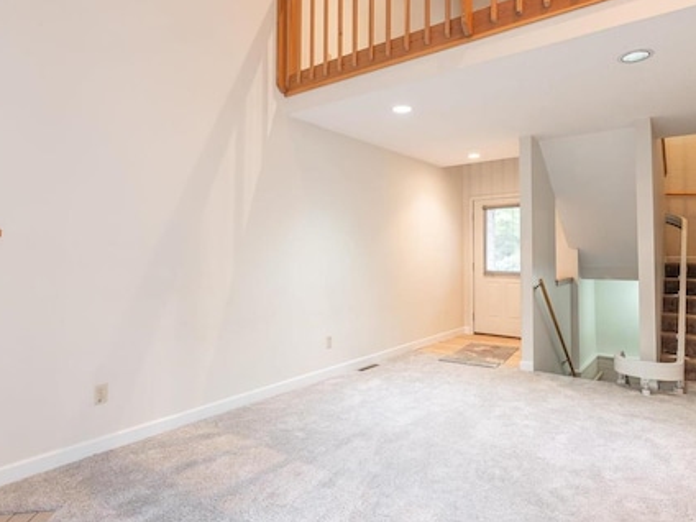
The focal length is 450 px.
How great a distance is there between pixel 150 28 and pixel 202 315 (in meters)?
1.82

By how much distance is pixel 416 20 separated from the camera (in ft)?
15.7

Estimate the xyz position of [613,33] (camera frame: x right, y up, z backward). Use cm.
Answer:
(133, 114, -214)

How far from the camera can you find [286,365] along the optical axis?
3.66 metres

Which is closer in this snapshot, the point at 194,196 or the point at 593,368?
the point at 194,196

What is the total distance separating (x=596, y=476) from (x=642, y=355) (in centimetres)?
192

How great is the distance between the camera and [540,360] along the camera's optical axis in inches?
171

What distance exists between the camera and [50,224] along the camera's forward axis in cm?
238

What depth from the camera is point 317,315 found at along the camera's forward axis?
3954 mm

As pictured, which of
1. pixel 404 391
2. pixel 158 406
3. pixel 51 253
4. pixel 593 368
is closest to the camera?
pixel 51 253

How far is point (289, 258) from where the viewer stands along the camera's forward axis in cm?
368

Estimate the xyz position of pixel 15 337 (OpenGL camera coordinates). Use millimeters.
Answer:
(-1600, -364, -2277)

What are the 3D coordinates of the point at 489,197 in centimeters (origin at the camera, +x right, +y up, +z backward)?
(198, 88, -607)

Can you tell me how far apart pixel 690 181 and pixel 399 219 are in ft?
13.0

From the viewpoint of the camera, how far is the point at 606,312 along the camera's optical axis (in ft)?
23.6

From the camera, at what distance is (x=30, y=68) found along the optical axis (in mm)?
2294

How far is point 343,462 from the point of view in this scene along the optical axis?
92.7 inches

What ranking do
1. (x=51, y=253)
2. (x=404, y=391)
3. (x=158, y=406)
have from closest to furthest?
(x=51, y=253), (x=158, y=406), (x=404, y=391)

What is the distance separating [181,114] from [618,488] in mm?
3150

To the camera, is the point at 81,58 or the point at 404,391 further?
the point at 404,391

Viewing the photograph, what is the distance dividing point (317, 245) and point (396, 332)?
1.52m

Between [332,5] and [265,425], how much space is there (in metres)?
3.54

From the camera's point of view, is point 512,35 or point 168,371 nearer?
point 512,35
